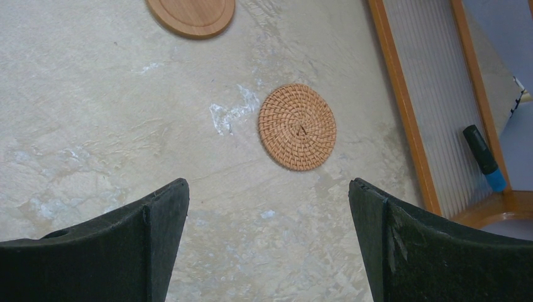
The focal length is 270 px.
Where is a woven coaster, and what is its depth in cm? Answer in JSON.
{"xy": [296, 119], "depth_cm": 31.0}
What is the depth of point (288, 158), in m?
0.303
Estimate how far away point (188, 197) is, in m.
0.149
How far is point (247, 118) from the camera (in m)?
0.293
